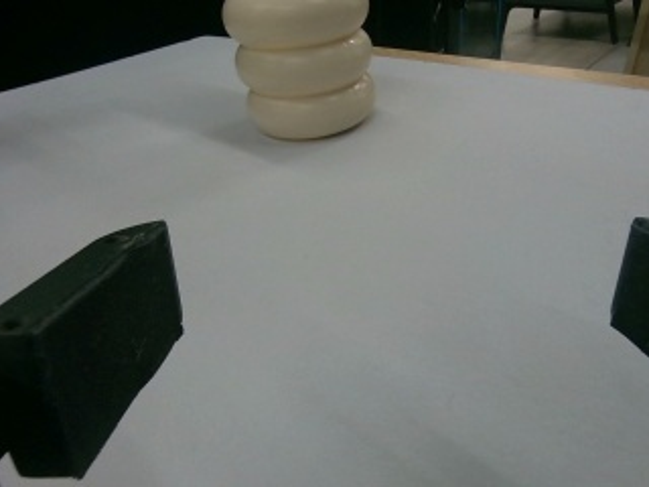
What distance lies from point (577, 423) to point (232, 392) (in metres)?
0.118

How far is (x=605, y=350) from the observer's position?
152 mm

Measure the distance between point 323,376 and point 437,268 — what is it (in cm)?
7.4

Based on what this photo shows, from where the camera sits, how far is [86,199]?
1.005ft

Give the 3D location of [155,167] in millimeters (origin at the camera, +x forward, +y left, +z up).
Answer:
(333, 122, 56)

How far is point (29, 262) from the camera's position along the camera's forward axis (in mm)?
255

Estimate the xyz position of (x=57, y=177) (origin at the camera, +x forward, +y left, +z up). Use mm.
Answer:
(340, 194, 48)

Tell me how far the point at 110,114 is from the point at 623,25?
365.4 centimetres

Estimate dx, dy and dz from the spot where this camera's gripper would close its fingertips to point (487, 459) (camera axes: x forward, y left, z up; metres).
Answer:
(0.019, -0.031, -0.059)

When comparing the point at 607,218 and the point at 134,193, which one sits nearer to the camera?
the point at 607,218

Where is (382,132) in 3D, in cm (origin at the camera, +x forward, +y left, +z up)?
(33.1, -4.4, 8.4)

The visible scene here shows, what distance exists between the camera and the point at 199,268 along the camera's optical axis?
0.749ft

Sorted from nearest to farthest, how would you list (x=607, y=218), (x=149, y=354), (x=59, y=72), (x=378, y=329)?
(x=149, y=354), (x=378, y=329), (x=607, y=218), (x=59, y=72)

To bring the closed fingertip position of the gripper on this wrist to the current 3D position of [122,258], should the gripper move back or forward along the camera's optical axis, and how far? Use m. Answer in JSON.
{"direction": "back", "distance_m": 0.035}

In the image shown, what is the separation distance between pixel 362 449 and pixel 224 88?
418 mm

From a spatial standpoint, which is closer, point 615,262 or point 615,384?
point 615,384

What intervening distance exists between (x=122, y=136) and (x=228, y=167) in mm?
133

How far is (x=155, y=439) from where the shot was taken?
0.155 m

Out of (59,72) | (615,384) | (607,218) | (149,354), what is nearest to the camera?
(149,354)

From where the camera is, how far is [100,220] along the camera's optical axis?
0.281m

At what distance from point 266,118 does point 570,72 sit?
0.335 m

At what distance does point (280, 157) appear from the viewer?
0.319m

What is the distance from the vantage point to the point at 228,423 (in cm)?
15.6

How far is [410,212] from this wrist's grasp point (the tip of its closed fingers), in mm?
136

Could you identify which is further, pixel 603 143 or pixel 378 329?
pixel 603 143

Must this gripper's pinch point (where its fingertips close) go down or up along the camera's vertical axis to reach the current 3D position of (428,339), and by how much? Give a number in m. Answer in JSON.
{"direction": "down", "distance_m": 0.031}

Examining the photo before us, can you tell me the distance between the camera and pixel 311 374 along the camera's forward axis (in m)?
0.166
